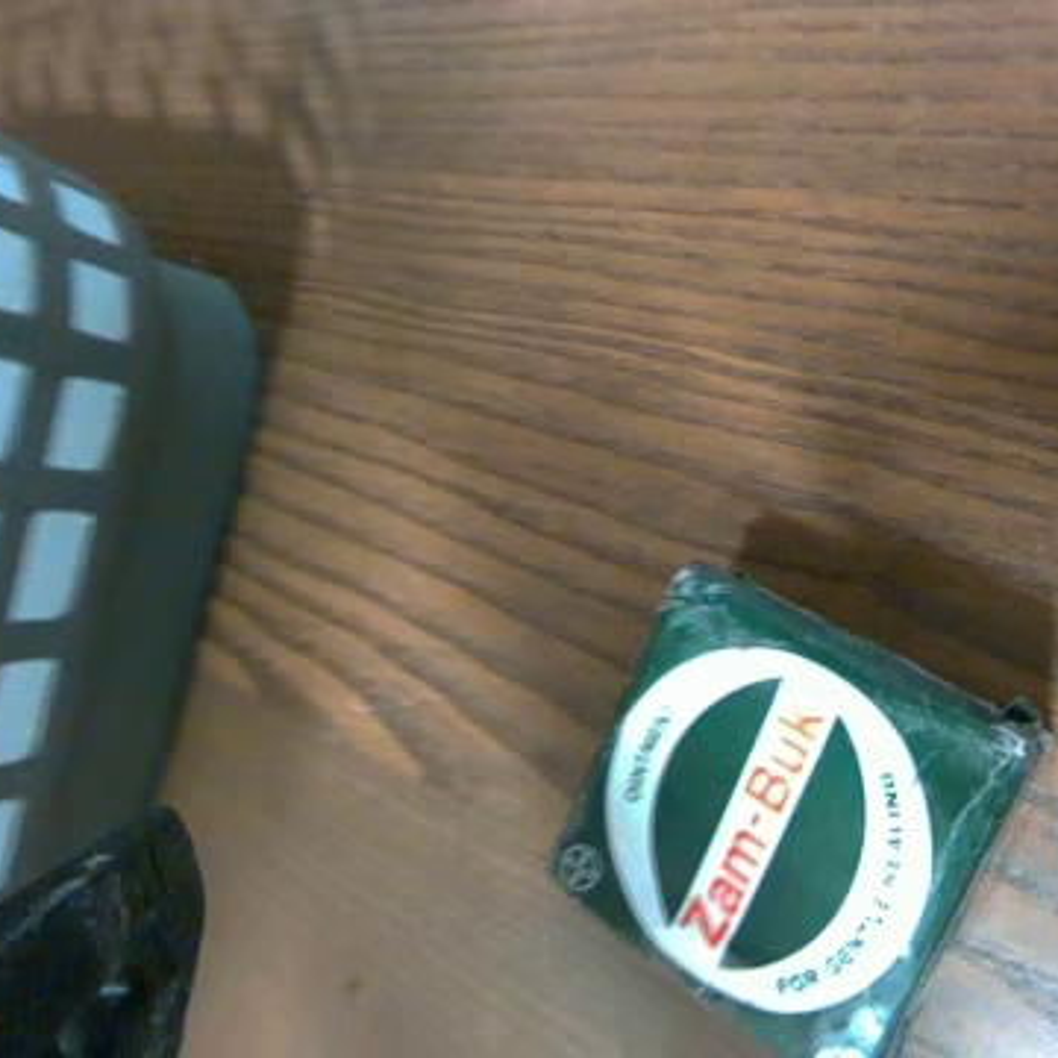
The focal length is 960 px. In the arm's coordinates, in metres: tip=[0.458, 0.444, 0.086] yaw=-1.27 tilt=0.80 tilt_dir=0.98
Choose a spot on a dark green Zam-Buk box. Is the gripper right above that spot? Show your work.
Dark green Zam-Buk box: pixel (806, 777)
Where the gripper would land: (821, 811)
Error right in the picture ≈ -0.003 m
Error up in the picture ≈ 0.005 m
Picture right, in the arm's axes = (cos(yaw), sin(yaw)) = (cos(-1.27), sin(-1.27)) = (0.296, -0.955)
Picture up, in the arm's axes = (-sin(yaw), cos(yaw)) = (0.955, 0.296)
Move = error right × picture right + error up × picture up = -0.003 × (0.296, -0.955) + 0.005 × (0.955, 0.296) = (0.004, 0.004) m
Target = tip + move = (0.458, 0.444) + (0.004, 0.004) = (0.462, 0.448) m
Distance to move = √(0.004² + 0.004²) = 0.006 m
Lined up (within 0.02 m)? 0.006 < 0.02, so yes
